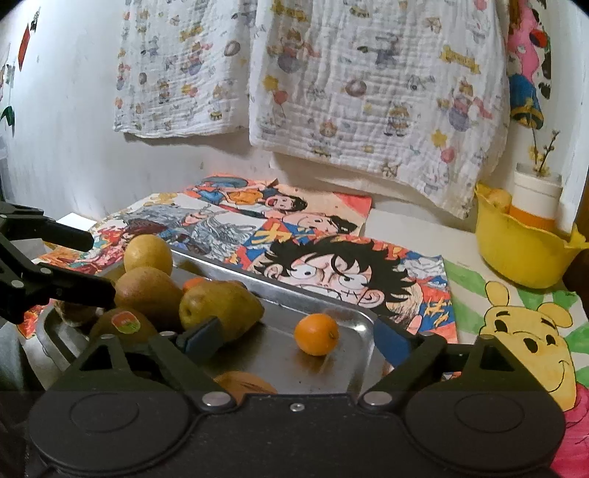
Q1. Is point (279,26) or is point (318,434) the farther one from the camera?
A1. Point (279,26)

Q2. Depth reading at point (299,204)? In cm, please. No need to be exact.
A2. About 50cm

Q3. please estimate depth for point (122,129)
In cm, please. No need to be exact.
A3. About 64cm

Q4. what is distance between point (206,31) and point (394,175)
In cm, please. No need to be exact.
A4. About 52cm

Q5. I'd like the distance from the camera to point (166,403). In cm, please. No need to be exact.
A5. About 5cm

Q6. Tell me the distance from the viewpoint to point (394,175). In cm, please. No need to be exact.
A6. About 45cm

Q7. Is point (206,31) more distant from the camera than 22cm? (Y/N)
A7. Y

